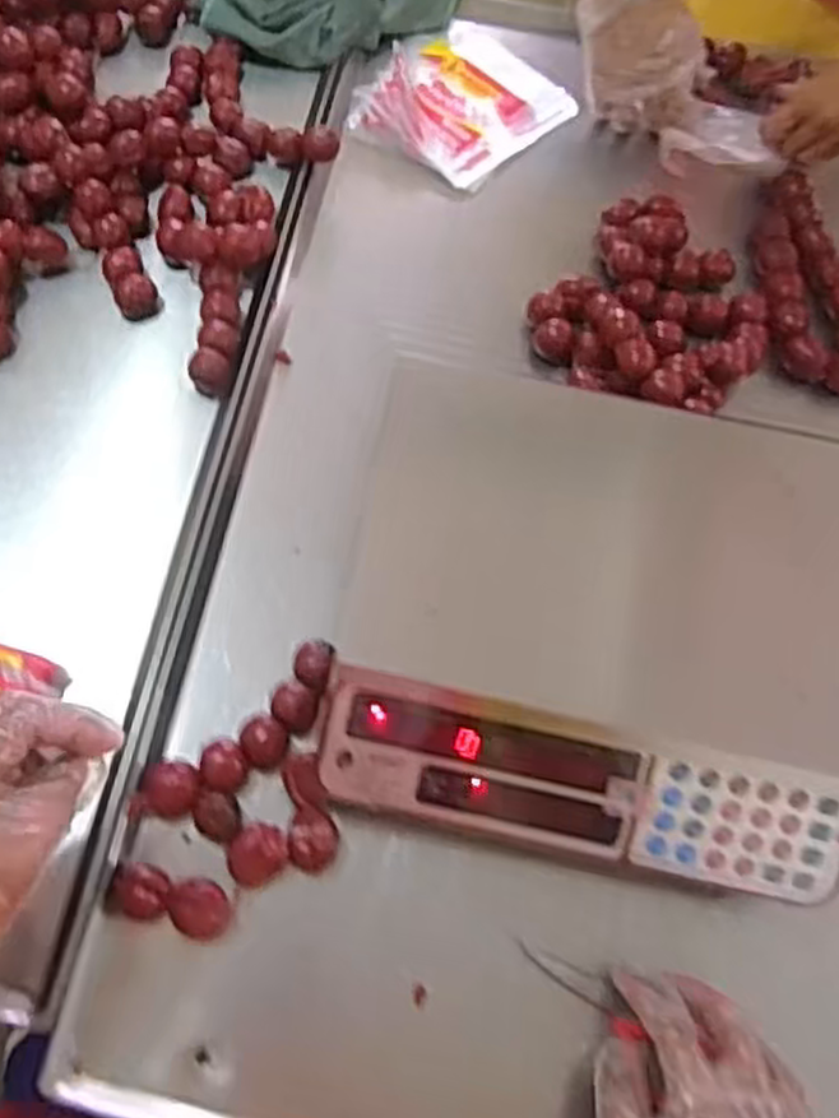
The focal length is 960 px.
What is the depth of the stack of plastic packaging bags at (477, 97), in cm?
99.0
